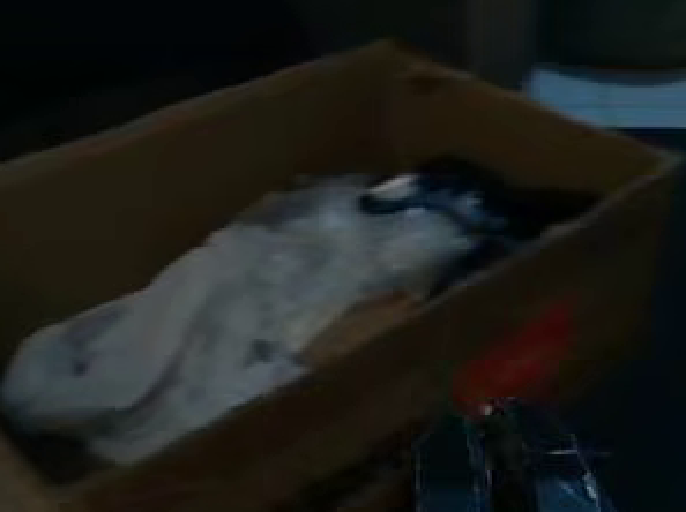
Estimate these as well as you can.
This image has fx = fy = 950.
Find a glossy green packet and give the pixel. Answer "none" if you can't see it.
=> none
